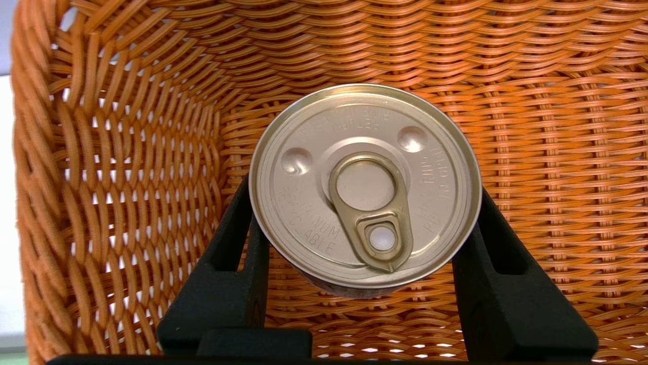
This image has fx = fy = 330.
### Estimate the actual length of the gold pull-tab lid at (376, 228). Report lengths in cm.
~3.4 centimeters

